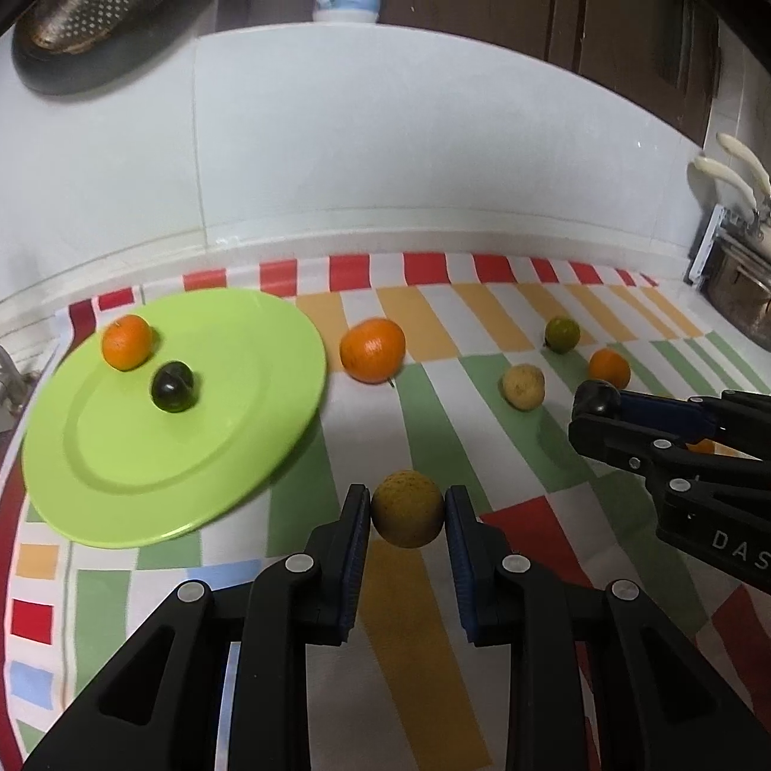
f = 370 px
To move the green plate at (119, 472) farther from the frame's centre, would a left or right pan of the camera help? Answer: right
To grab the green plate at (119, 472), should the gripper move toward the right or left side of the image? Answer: left
